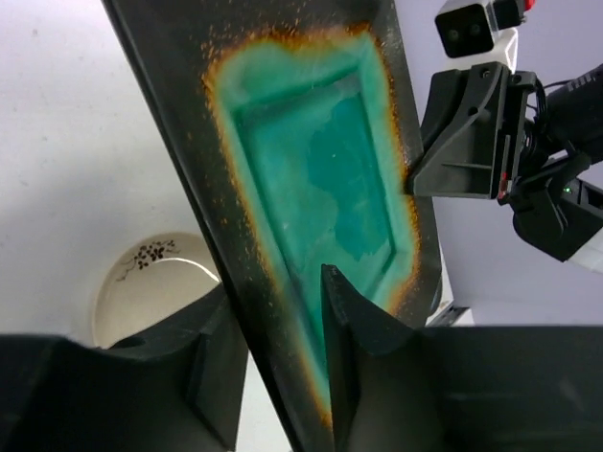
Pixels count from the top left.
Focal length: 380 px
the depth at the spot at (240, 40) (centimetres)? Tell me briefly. The camera is separated from the spot at (240, 40) by 14.6 centimetres.
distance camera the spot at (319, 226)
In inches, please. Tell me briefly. The spot at (319, 226) is at a depth of 6.7 inches.
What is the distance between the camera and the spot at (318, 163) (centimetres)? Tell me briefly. The range from the camera to the spot at (318, 163) is 17.3 centimetres.
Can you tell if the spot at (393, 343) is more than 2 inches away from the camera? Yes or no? Yes
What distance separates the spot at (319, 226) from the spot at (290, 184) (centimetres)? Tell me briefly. The spot at (290, 184) lies at a distance from the spot at (319, 226) of about 2.7 centimetres.
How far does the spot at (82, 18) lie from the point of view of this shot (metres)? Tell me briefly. The camera sees the spot at (82, 18) at a depth of 0.331 metres.
